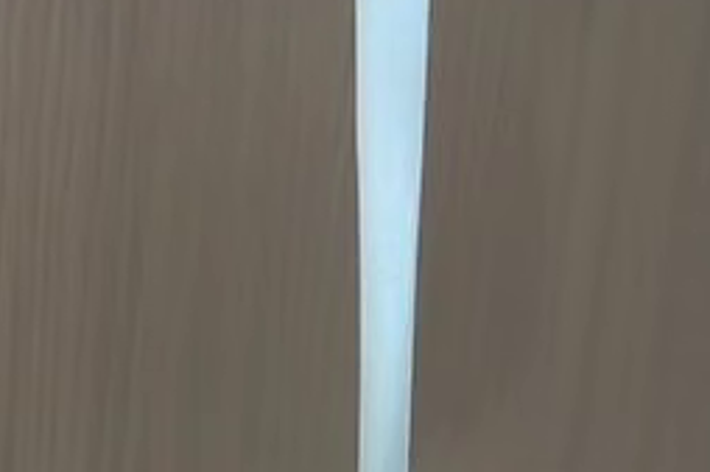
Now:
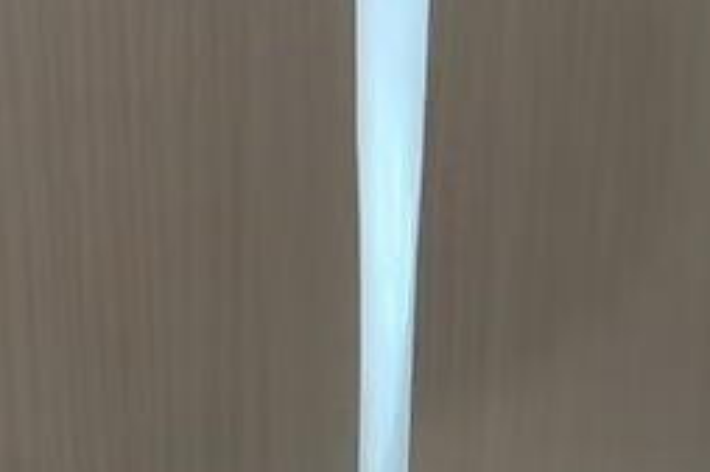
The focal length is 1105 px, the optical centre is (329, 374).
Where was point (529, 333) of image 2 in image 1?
hidden
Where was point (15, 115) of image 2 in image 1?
out of view
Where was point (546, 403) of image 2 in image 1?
out of view
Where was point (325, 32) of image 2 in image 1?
[227, 148]
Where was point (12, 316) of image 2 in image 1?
out of view
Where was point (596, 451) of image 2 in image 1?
out of view
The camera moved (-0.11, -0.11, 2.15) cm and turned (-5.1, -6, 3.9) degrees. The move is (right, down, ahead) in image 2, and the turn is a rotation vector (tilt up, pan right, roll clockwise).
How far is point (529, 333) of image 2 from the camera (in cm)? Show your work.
Same point in image 1: hidden, so can't triangulate
Estimated depth ≈ 43.7 cm
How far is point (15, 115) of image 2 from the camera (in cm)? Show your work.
Same point in image 1: out of view, so can't triangulate
Estimated depth ≈ 27.7 cm
